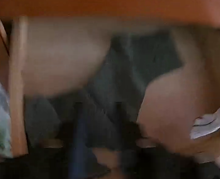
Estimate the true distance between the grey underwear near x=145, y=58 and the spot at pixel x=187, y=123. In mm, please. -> approx 122 mm
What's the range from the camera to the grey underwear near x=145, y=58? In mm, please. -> Approximately 282 mm.
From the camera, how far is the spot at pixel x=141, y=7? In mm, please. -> I'd say 176 mm.
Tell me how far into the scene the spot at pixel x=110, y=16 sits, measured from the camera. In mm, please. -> Close to 182 mm.
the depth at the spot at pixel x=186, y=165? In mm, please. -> Its depth is about 76 mm.
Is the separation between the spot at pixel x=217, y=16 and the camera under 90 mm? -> Nope.
